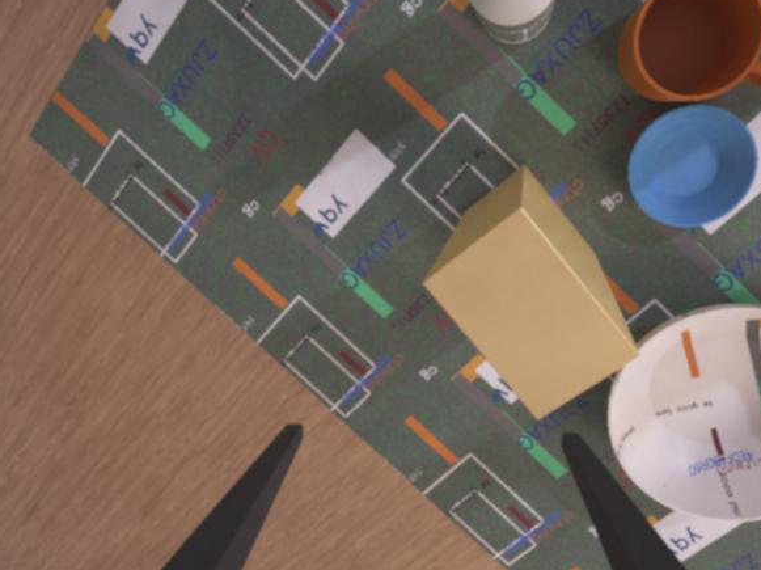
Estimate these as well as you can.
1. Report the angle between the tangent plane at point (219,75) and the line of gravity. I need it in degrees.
90°
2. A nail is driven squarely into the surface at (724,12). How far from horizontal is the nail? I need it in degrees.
1°
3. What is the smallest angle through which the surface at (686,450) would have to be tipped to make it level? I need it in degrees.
34°
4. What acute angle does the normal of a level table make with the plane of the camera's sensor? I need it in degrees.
68°
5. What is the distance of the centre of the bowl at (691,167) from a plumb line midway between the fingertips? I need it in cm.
16 cm
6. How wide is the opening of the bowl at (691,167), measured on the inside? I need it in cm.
9 cm
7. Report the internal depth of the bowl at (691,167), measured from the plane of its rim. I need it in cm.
2 cm
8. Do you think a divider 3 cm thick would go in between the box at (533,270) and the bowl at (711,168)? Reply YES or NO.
YES
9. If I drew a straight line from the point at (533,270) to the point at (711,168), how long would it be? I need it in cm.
26 cm
